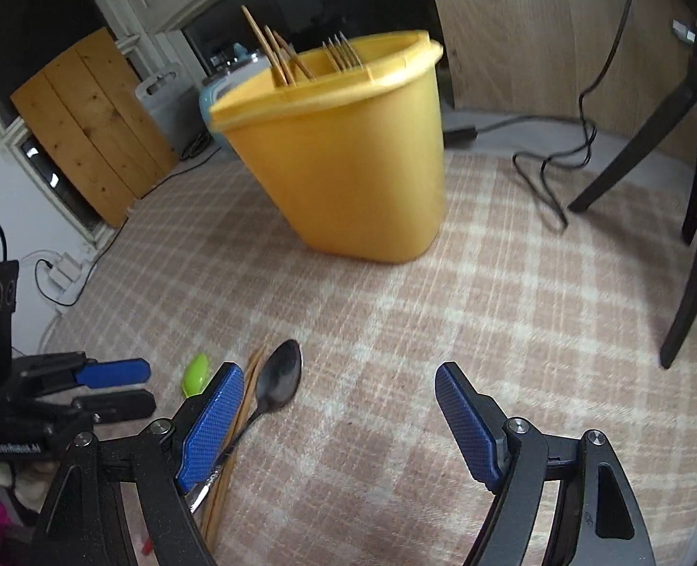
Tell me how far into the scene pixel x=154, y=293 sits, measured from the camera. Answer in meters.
0.302
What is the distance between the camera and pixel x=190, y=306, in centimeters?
26.5
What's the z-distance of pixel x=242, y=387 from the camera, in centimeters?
10.8
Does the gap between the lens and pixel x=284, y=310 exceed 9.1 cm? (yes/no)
yes
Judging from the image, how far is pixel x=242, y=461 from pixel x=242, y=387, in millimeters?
98
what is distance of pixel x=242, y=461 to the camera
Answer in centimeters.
16.2
